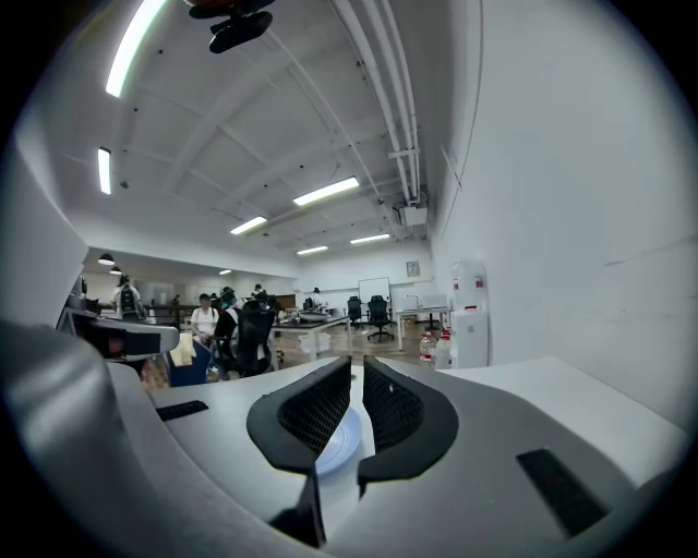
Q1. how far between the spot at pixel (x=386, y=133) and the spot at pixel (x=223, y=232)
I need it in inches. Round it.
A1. ~199 inches

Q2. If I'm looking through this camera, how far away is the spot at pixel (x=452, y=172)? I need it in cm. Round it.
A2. ~151 centimetres

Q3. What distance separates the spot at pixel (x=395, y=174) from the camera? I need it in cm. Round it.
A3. ~314 centimetres

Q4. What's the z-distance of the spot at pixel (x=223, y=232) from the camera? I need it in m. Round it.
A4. ~4.09 metres

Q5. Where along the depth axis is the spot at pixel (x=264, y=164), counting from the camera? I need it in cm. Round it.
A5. ~259 centimetres

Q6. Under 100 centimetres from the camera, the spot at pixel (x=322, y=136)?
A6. no

